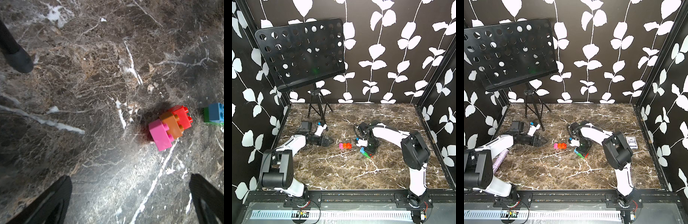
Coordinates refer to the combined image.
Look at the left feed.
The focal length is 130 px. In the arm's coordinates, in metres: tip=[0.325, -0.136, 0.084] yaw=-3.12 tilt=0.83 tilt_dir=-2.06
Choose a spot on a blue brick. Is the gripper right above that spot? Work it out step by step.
Blue brick: pixel (218, 112)
Where the gripper would land: (102, 164)
Offset right in the image ≈ 0.208 m
Offset up in the image ≈ 0.074 m
Image right, in the arm's axes = (cos(yaw), sin(yaw)) = (cos(-3.12), sin(-3.12)) = (-1.000, -0.022)
Image up, in the arm's axes = (-sin(yaw), cos(yaw)) = (0.022, -1.000)
Move = offset right × image right + offset up × image up = 0.208 × (-1.000, -0.022) + 0.074 × (0.022, -1.000) = (-0.206, -0.079) m
New position = tip + move = (0.325, -0.136) + (-0.206, -0.079) = (0.119, -0.215) m
Distance to move = √((-0.206)² + (-0.079)²) = 0.221 m
Lined up (within 0.02 m)? 0.221 ≥ 0.02, so no
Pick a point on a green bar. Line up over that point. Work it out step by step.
Green bar: pixel (207, 116)
Where the gripper would land: (102, 164)
Offset right in the image ≈ 0.214 m
Offset up in the image ≈ 0.071 m
Image right, in the arm's axes = (cos(yaw), sin(yaw)) = (cos(-3.12), sin(-3.12)) = (-1.000, -0.022)
Image up, in the arm's axes = (-sin(yaw), cos(yaw)) = (0.022, -1.000)
Move = offset right × image right + offset up × image up = 0.214 × (-1.000, -0.022) + 0.071 × (0.022, -1.000) = (-0.212, -0.076) m
New position = tip + move = (0.325, -0.136) + (-0.212, -0.076) = (0.113, -0.212) m
Distance to move = √((-0.212)² + (-0.076)²) = 0.225 m
Lined up already (within 0.02 m)? 0.225 ≥ 0.02, so no
